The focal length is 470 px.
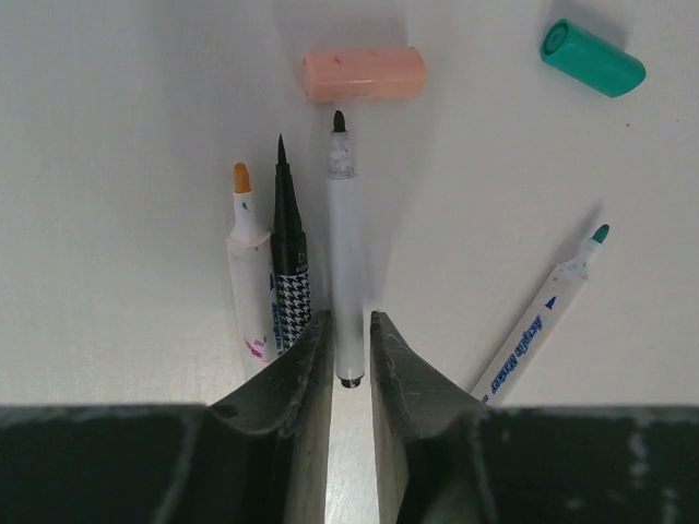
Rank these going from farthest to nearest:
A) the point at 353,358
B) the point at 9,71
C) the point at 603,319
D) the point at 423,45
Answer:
1. the point at 603,319
2. the point at 353,358
3. the point at 423,45
4. the point at 9,71

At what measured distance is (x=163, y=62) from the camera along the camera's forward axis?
113 mm

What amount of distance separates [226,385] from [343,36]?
0.360 ft

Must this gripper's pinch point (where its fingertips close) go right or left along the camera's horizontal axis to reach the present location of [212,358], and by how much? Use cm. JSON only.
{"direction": "left", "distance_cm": 4.3}

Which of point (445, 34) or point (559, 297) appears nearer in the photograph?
point (445, 34)

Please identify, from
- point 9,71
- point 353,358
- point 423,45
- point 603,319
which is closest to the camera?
point 9,71

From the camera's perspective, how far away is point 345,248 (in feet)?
0.453

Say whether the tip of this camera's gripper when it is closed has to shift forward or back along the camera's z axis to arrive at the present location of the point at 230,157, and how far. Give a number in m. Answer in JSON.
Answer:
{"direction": "back", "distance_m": 0.024}

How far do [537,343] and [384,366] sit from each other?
0.095m

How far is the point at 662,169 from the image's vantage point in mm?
164

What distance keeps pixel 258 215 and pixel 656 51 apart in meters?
0.134

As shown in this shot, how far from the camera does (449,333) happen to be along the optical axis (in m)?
0.167

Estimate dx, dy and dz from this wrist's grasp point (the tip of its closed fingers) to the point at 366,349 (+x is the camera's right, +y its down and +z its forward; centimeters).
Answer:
(0.5, 1.2, 1.0)

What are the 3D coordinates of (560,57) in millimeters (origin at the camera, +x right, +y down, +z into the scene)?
(61, -59, 133)

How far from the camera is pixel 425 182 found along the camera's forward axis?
0.142 metres

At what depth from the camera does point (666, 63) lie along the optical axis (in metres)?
0.148

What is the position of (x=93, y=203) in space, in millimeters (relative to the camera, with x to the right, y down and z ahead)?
(-66, -15, 120)

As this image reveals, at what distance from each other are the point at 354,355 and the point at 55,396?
0.295 ft

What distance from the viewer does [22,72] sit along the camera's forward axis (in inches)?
4.18

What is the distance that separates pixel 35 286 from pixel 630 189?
7.48 inches

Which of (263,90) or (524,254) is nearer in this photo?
(263,90)

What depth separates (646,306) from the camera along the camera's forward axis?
0.189m

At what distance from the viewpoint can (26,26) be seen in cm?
10.3

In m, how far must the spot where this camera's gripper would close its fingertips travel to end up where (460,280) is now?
0.040

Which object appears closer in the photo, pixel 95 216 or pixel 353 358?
pixel 95 216

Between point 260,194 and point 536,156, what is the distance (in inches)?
3.46

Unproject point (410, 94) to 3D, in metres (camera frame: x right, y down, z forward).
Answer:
(0.016, -0.045, 0.126)
